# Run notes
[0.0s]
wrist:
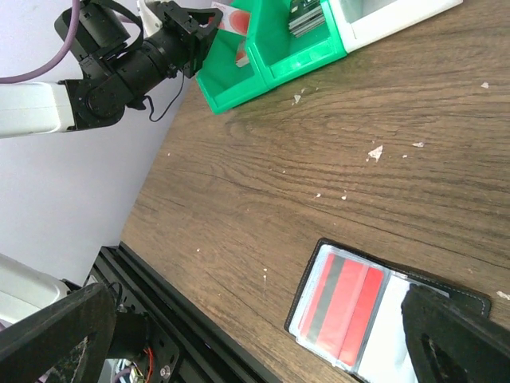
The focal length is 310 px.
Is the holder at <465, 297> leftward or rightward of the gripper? Right.
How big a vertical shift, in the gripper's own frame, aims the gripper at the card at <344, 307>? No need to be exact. 143 mm down.
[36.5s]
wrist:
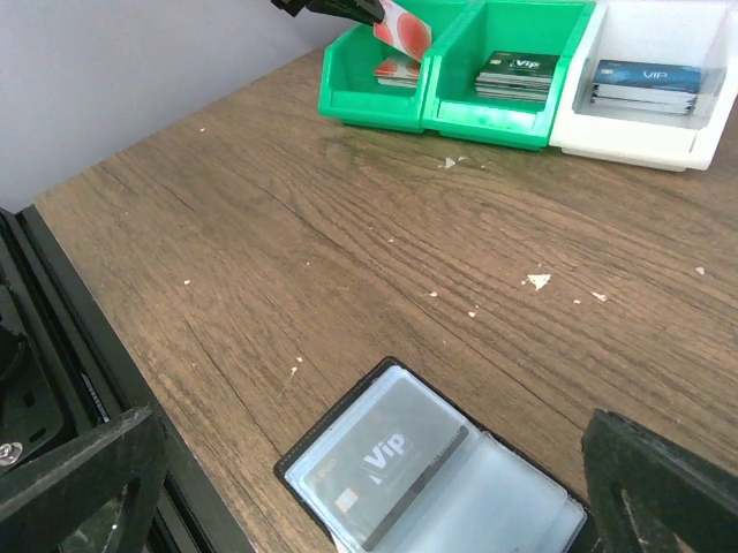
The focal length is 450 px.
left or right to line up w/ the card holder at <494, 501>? Right.
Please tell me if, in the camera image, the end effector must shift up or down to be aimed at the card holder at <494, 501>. Down.
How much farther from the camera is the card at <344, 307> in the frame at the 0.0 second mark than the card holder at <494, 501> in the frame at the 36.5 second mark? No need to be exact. 50 mm.
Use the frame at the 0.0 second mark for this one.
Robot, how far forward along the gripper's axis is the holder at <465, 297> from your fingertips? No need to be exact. 107 mm.
